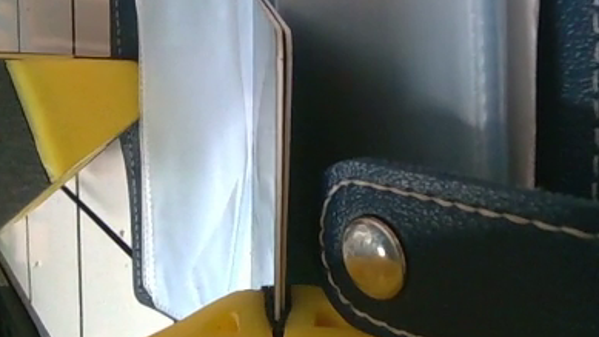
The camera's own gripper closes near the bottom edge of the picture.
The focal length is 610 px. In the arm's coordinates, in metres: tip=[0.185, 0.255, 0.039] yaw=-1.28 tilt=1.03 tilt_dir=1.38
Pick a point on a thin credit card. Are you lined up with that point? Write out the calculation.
Thin credit card: at (282, 159)
Spot straight below the gripper: (417, 284)
Offset right in the picture ≈ 0.010 m (measured in the arm's xy plane; from this camera angle, the point appears left of the landing spot)
Offset up in the picture ≈ 0.027 m
Picture right, in the arm's axes = (cos(yaw), sin(yaw)) = (cos(-1.28), sin(-1.28)) = (0.287, -0.958)
Picture up, in the arm's axes = (-sin(yaw), cos(yaw)) = (0.958, 0.287)
Move = offset right * picture right + offset up * picture up = 0.010 * (0.287, -0.958) + 0.027 * (0.958, 0.287) = (0.029, -0.002) m
Goal = tip + move = (0.185, 0.255) + (0.029, -0.002) = (0.214, 0.253) m
Distance to move = sqrt(0.029^2 + (-0.002)^2) = 0.029 m
Lined up (within 0.02 m)? 0.029 >= 0.02, so no
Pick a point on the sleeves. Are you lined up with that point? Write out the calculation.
Sleeves: at (207, 143)
Spot straight below the gripper: (417, 284)
Offset right in the picture ≈ -0.053 m
Offset up in the picture ≈ 0.022 m
Picture right, in the arm's axes = (cos(yaw), sin(yaw)) = (cos(-1.28), sin(-1.28)) = (0.287, -0.958)
Picture up, in the arm's axes = (-sin(yaw), cos(yaw)) = (0.958, 0.287)
Move = offset right * picture right + offset up * picture up = -0.053 * (0.287, -0.958) + 0.022 * (0.958, 0.287) = (0.006, 0.057) m
Goal = tip + move = (0.185, 0.255) + (0.006, 0.057) = (0.191, 0.312) m
Distance to move = sqrt(0.006^2 + 0.057^2) = 0.057 m
Lined up (within 0.02 m)? 0.057 >= 0.02, so no
